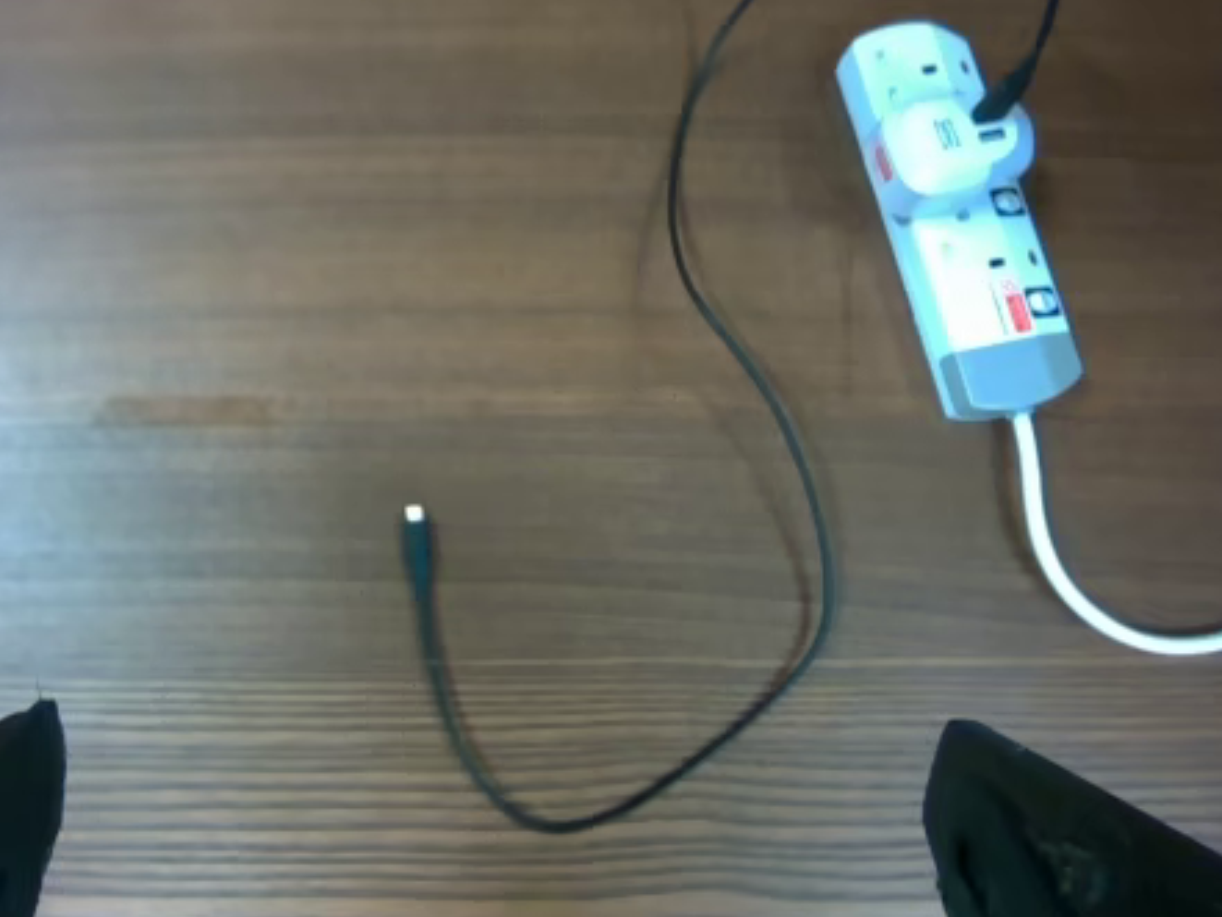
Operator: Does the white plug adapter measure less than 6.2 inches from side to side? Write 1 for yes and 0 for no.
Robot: 1
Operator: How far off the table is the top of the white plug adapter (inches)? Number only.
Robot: 2.3
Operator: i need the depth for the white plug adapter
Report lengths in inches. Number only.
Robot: 17.1
